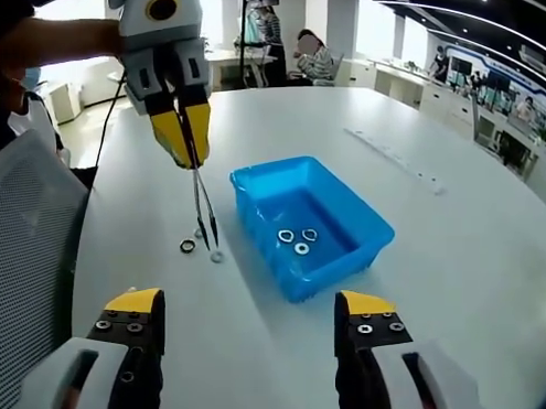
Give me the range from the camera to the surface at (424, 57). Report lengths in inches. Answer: The camera is separated from the surface at (424, 57) by 155.5 inches.
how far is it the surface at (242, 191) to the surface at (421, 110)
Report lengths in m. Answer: As the crow flies, the surface at (242, 191) to the surface at (421, 110) is 2.690 meters.
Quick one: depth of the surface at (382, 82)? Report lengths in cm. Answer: The estimated depth of the surface at (382, 82) from the camera is 268.3 centimeters.
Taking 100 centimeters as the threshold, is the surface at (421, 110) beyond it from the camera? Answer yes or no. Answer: yes
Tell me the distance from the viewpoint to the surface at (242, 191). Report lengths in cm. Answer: The z-distance from the camera to the surface at (242, 191) is 25.2 centimeters.
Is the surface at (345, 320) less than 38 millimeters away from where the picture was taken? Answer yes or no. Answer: no
